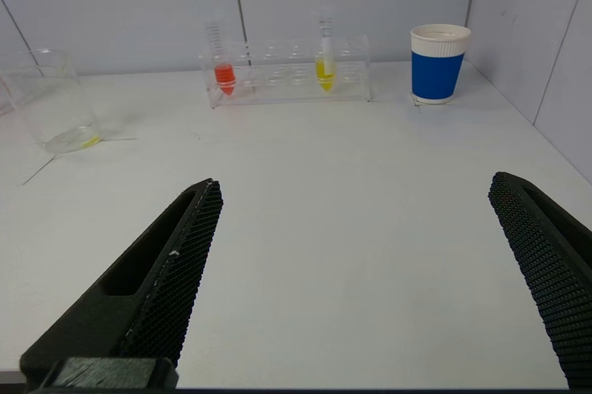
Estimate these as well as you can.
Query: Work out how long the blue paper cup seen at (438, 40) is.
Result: 4.3 inches.
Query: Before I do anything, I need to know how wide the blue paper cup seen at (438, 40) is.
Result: 2.5 inches.
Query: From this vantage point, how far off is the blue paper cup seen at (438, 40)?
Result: 17.3 inches.
